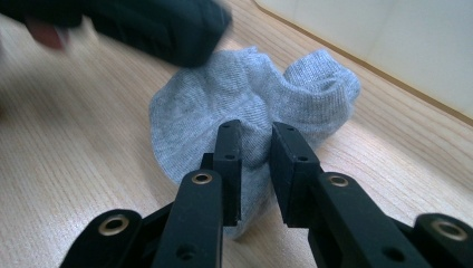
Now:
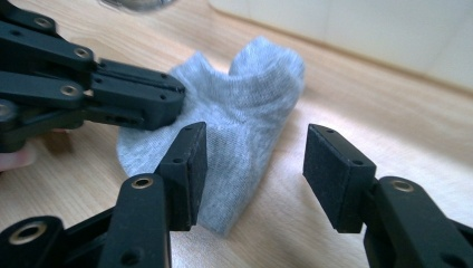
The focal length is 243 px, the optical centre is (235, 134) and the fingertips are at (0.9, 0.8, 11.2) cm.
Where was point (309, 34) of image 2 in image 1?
[353, 48]
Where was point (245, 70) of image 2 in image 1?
[299, 81]
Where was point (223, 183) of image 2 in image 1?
[248, 180]
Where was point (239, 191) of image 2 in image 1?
[261, 189]
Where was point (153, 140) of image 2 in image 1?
[189, 130]
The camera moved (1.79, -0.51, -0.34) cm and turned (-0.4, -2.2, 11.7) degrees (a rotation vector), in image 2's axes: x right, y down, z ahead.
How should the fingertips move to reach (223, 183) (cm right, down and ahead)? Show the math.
Same point in image 1: (248, 180)
Lens distortion: small
With the camera's turn undone = (248, 180) rotated by (0.4, 2.2, -11.7) degrees = (266, 174)
Shift in x = 266 - 223 = 43 px
Pixels from centre = 266 - 235 = 31 px
Depth = (focal length · move right - pixels from centre · move ahead) / shift = (243 · 1.79 - 31 · (-0.34)) / 43 = (434.97 - (-10.54)) / 43 = 445.51 / 43 = 10.4 cm
Right of the camera = (x - centre x) · depth / focal length = (223 - 235) · 10.4 / 243 = -0.5 cm
Down from the camera = (y - centre y) · depth / focal length = (183 - 134) · 10.4 / 243 = 2.1 cm
Offset = (right, down, depth) - fingertips = (-0.5, 2.1, 10.4) - (0.9, 0.8, 11.2) = (-1.4, 1.3, -0.8) cm
Would the fingertips close on that exact spot? yes
